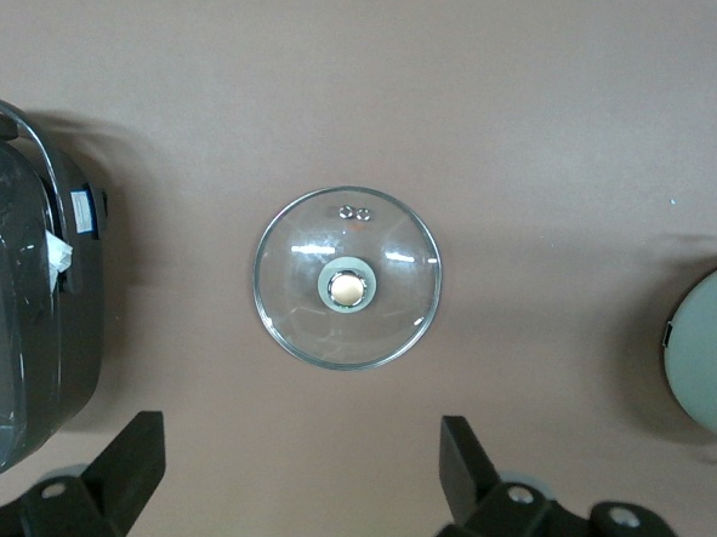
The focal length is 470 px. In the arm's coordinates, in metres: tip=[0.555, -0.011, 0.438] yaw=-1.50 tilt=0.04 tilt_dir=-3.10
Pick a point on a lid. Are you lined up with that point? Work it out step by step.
Lid: at (348, 267)
Going straight down, the gripper lands at: (325, 270)
Gap right in the image ≈ 0.029 m
Gap up in the image ≈ 0.004 m
Image right, in the arm's axes = (cos(yaw), sin(yaw)) = (cos(-1.50), sin(-1.50)) = (0.071, -0.997)
Image up, in the arm's axes = (-sin(yaw), cos(yaw)) = (0.997, 0.071)
Move = gap right * image right + gap up * image up = 0.029 * (0.071, -0.997) + 0.004 * (0.997, 0.071) = (0.006, -0.029) m
New position = tip + move = (0.555, -0.011) + (0.006, -0.029) = (0.561, -0.040) m
Length of the move = sqrt(0.006^2 + (-0.029)^2) = 0.030 m
Lined up (within 0.02 m)? 0.030 >= 0.02, so no
